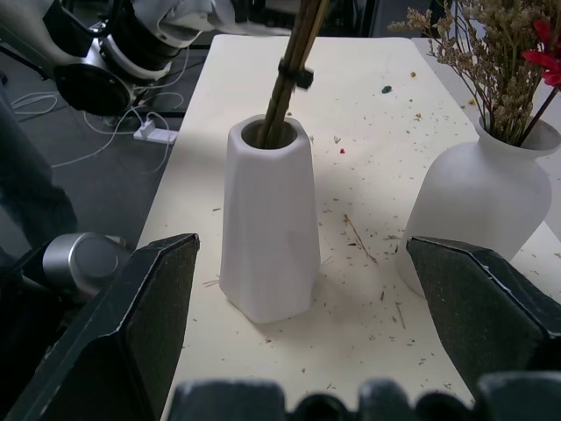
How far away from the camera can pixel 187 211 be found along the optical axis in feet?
1.099

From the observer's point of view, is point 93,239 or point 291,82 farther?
point 93,239

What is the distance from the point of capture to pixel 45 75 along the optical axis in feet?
1.061

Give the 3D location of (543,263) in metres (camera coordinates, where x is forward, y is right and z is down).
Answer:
(0.294, 0.228, 0.045)

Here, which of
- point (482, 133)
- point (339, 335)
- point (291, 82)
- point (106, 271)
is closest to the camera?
point (291, 82)

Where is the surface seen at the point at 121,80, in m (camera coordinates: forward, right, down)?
(0.321, -0.146, -0.122)

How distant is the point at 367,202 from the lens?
13.64 inches

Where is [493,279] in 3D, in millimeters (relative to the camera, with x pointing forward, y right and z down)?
(68, 43, 14)

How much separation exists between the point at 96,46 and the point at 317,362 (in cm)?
32.3

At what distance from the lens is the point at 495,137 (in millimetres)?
201

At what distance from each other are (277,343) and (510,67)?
21.3cm

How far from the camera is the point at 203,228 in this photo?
0.318 metres

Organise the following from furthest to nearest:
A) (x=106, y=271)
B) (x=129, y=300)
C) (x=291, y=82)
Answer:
(x=106, y=271) > (x=291, y=82) > (x=129, y=300)

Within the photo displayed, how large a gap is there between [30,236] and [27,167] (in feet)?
0.686

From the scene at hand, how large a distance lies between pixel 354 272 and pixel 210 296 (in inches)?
4.63

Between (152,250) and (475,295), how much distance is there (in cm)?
7.1

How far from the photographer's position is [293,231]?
0.197 metres

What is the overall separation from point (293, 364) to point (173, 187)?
8.54 inches

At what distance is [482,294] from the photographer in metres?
0.071

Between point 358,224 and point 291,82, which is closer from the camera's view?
point 291,82

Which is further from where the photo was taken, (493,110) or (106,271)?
(106,271)

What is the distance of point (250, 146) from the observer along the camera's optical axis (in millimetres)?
189

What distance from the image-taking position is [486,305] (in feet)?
0.227
